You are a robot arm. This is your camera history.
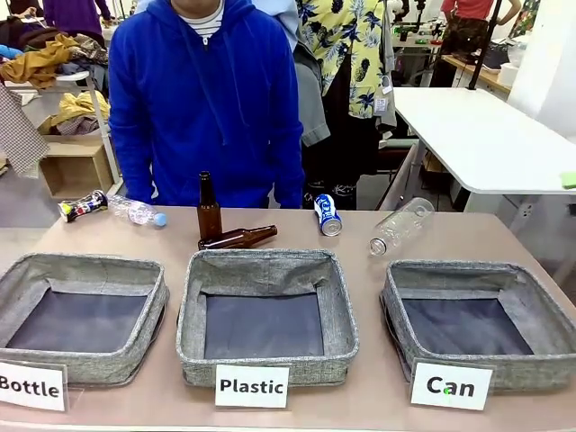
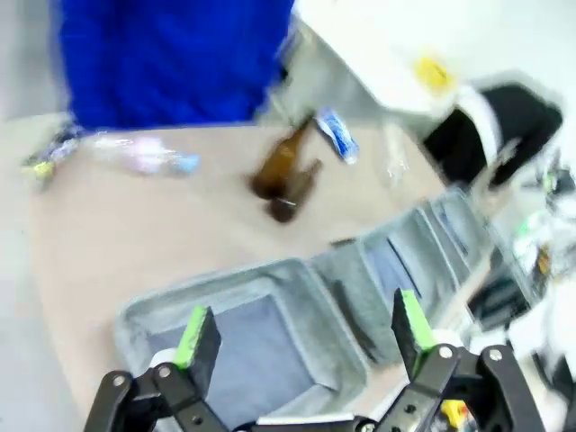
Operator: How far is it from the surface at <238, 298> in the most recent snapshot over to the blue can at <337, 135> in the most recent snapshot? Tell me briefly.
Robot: ~20.3 in
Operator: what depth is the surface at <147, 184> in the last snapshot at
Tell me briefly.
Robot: Roughly 19.0 in.
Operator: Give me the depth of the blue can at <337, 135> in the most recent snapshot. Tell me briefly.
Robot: Estimated at 31.5 in.
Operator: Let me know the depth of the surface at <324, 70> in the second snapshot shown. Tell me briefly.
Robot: 84.5 in from the camera.
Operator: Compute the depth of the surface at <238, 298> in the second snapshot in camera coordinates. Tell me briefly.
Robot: Around 17.9 in.
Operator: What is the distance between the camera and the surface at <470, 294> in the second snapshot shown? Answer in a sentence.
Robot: The surface at <470, 294> in the second snapshot shown sits about 32.5 in away.
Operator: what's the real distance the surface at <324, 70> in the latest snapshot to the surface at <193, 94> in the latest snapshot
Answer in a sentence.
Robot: The distance is about 72.0 in.
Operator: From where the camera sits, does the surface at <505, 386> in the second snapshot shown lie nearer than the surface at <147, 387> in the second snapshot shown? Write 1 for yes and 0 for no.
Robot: 1
